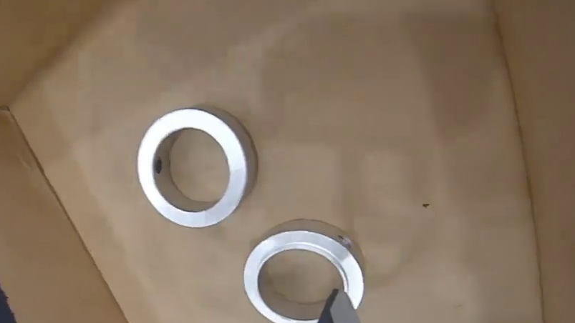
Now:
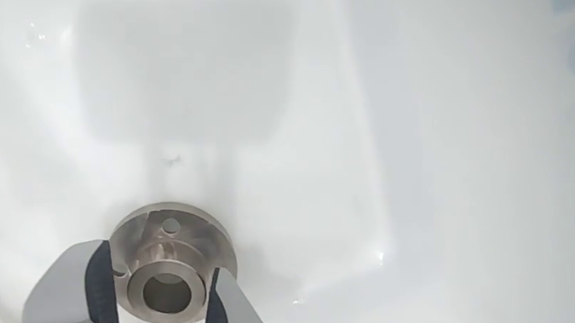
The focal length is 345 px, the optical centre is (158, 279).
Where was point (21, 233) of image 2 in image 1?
out of view
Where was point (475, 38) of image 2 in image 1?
out of view
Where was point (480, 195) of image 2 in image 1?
out of view
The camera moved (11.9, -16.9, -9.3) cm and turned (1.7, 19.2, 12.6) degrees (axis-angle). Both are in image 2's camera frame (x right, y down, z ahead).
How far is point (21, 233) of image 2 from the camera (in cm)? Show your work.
In image 1: out of view, so can't triangulate
Depth ≈ 15.1 cm
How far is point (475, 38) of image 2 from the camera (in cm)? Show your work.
In image 1: out of view, so can't triangulate
Depth ≈ 9.8 cm
